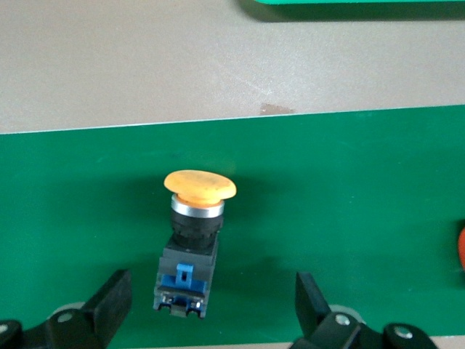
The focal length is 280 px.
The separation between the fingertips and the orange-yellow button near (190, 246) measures 3.1 cm.
